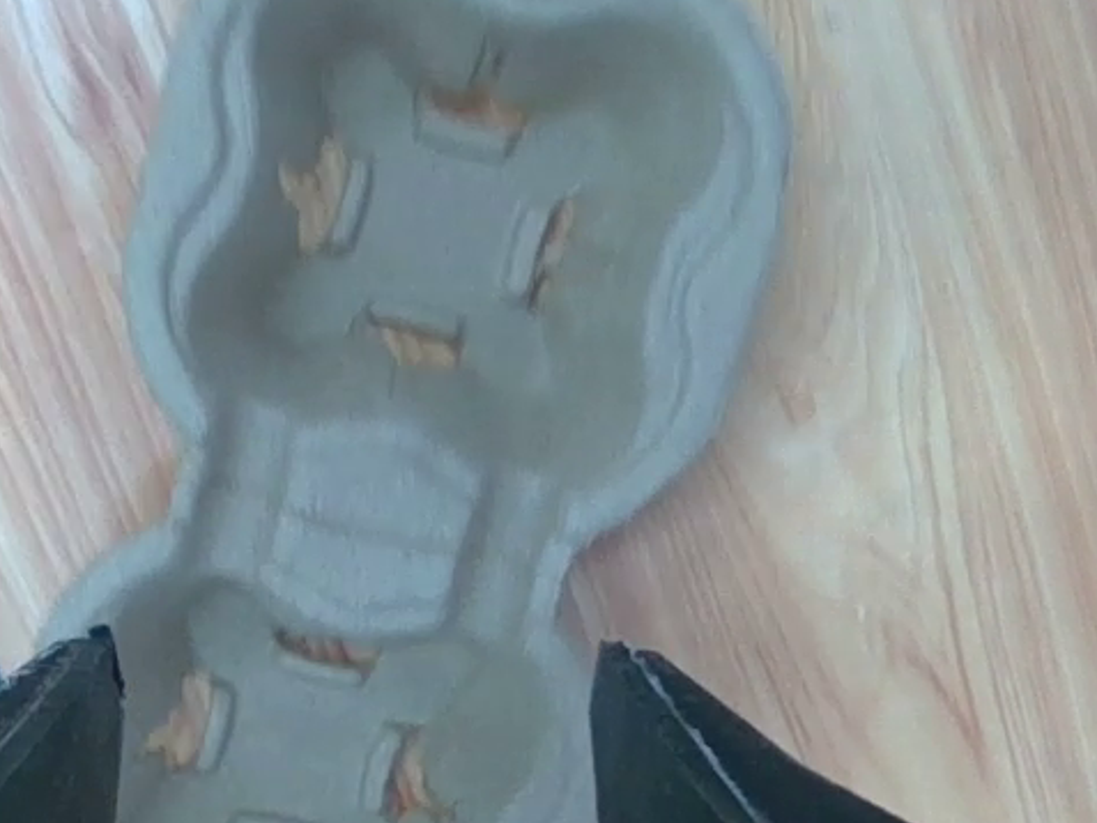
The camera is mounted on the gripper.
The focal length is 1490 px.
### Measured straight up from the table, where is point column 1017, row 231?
About 0 millimetres.

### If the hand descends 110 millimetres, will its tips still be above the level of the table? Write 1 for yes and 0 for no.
1.

